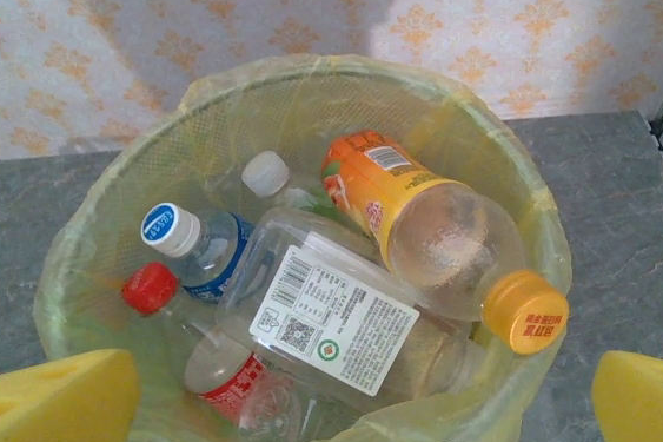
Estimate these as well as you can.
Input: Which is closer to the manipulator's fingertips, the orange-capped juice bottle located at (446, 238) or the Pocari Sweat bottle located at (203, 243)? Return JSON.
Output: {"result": "orange-capped juice bottle"}
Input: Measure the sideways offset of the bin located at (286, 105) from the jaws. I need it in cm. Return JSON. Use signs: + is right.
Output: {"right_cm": -5.5}
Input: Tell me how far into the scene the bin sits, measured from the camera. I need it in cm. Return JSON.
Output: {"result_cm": 32.7}
